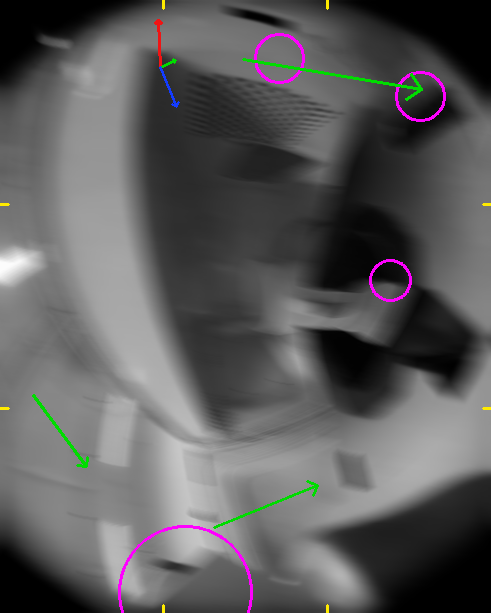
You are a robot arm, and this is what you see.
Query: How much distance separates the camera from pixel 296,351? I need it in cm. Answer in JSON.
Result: {"estimate_cm": 27}
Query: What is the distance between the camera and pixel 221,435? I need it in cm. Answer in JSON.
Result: {"estimate_cm": 15}
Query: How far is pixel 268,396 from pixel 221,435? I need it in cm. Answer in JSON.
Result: {"estimate_cm": 9}
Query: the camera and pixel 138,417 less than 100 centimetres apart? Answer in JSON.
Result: {"estimate": false}
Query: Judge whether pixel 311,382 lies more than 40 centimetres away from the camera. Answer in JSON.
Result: {"estimate": false}
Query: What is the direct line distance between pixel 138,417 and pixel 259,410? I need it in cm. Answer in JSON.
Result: {"estimate_cm": 428}
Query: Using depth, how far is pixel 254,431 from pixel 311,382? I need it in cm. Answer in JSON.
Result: {"estimate_cm": 12}
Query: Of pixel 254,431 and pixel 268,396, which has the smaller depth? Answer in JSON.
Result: {"estimate": "pixel 254,431"}
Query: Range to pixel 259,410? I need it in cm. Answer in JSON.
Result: {"estimate_cm": 18}
